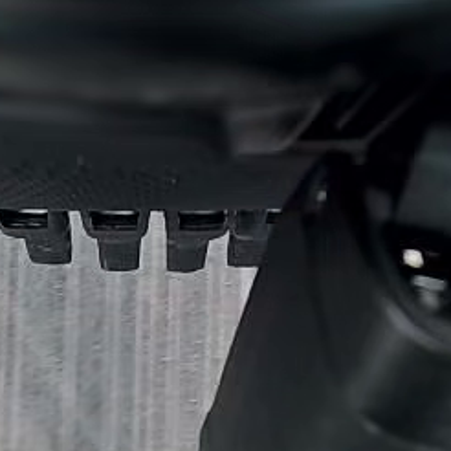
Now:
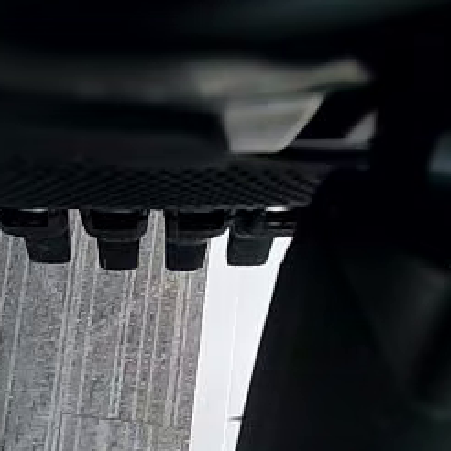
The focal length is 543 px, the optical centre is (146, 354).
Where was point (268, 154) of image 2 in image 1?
on the gripper
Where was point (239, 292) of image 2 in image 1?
out of view
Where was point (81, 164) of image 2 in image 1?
on the gripper
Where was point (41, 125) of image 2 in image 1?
on the gripper
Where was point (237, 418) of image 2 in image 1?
out of view
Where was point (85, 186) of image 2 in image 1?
on the gripper
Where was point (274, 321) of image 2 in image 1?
on the gripper
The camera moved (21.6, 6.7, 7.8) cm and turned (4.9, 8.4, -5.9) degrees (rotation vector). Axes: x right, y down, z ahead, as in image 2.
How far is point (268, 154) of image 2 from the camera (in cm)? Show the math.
Match in image 1: it moves with the camera, so can't triangulate
Estimated depth: about 5.7 cm
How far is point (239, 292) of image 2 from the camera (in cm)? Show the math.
Match in image 1: out of view, so can't triangulate
Estimated depth: about 56.7 cm
